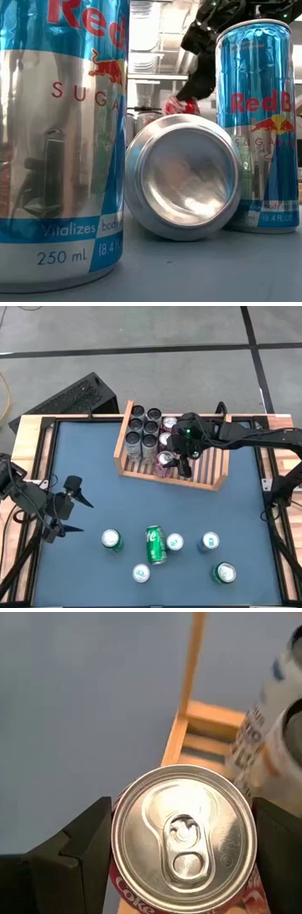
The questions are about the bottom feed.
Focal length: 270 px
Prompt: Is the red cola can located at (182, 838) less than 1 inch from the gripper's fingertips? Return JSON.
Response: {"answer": true}

